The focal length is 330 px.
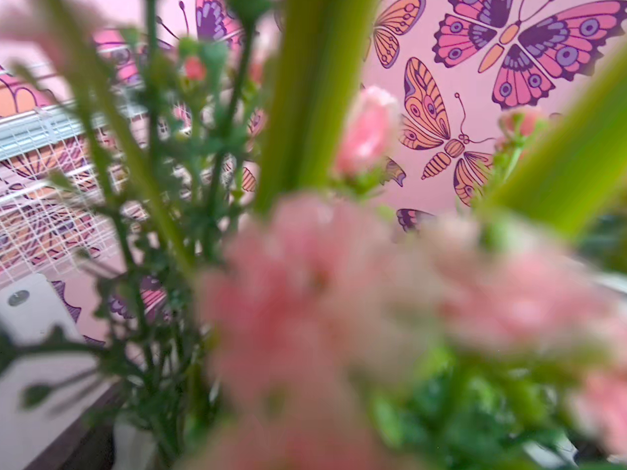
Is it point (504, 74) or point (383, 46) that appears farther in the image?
point (383, 46)

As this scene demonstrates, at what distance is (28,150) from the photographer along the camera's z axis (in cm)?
32.1

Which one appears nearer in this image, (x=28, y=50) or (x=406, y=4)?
(x=28, y=50)

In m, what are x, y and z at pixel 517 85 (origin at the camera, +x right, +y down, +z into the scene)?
(0.313, -0.219, 0.532)

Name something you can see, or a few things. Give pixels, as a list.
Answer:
- held pink plant (320, 292)

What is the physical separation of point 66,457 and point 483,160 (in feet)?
2.213

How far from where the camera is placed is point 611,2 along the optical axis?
1.418ft

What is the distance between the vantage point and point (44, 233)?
1.234 ft

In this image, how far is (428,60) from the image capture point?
592 mm

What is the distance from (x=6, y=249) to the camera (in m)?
0.357

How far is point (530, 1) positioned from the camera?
0.476 m

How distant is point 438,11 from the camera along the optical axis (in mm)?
547

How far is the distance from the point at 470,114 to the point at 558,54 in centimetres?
13.7

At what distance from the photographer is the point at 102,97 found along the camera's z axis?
60 mm

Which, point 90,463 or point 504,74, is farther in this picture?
point 504,74

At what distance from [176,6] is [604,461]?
0.513 meters

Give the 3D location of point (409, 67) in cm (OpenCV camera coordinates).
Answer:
(17.5, -29.4, 61.7)

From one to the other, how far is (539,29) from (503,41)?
1.74 inches
